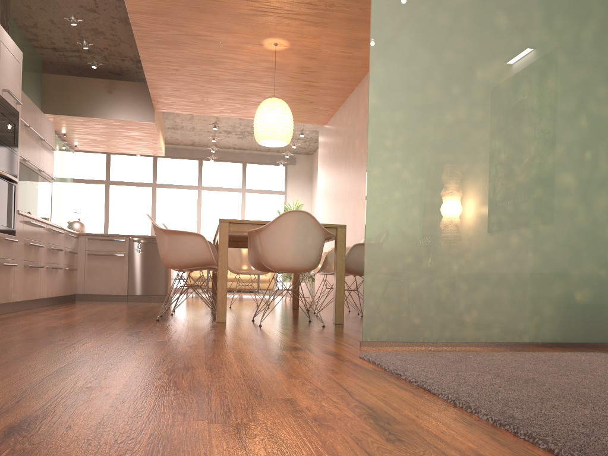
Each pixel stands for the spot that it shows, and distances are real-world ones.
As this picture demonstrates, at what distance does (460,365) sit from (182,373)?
107 cm

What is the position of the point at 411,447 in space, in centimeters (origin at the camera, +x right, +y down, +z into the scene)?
(22, 46, 105)

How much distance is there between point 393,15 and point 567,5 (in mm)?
1076

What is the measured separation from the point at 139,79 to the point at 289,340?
21.8ft

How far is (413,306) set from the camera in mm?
2834

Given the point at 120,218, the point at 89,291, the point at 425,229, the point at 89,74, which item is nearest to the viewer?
the point at 425,229

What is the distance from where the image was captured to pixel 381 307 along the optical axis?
2796 millimetres

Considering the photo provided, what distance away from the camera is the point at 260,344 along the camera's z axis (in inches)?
107

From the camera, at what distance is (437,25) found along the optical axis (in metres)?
3.01

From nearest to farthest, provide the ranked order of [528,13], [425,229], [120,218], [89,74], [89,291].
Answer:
[425,229]
[528,13]
[89,291]
[89,74]
[120,218]

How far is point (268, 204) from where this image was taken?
1260 centimetres

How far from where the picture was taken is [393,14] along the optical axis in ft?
9.73

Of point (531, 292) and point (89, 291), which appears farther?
point (89, 291)

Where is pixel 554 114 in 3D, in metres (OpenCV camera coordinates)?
(1.44, -0.65, 3.10)

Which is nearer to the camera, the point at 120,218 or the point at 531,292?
the point at 531,292

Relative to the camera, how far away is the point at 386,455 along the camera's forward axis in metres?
1.00

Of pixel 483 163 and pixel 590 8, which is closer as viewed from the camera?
pixel 483 163

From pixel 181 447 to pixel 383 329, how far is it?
190cm

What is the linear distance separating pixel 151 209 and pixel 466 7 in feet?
33.0

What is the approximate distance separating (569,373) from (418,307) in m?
0.98

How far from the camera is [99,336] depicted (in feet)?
9.42

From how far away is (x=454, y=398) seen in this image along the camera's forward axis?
147 cm

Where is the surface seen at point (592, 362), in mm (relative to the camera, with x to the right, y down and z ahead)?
(1248, 583, 2234)
